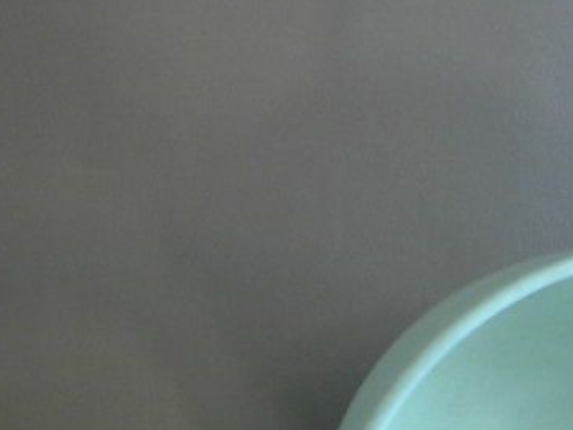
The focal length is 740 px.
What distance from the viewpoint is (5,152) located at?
7.99 inches

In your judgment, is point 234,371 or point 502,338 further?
point 234,371

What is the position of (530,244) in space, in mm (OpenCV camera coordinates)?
(71, 8, 217)

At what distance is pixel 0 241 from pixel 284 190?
8.1 centimetres

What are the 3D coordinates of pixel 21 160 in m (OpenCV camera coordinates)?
(-0.074, -0.015, 0.204)

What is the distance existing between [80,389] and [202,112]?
0.281ft

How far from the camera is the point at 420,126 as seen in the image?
0.694 ft

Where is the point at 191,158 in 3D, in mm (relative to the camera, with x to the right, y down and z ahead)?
(-27, -16, 207)

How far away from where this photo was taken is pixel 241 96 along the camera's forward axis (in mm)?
207

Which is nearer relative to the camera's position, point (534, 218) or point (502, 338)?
point (502, 338)

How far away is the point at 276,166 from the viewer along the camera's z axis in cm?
20.9

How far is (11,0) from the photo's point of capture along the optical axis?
19.9 centimetres

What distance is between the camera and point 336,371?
0.713 ft

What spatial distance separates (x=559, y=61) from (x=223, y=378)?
132mm

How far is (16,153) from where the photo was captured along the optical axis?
0.667ft

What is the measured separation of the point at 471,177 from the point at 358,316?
51 mm

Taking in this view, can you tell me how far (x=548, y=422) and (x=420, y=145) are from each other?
0.081 meters

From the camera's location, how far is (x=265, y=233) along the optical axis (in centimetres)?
21.1

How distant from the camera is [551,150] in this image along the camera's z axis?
215 millimetres

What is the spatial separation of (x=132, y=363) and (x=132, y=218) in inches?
1.62

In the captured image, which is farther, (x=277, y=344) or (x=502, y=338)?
(x=277, y=344)
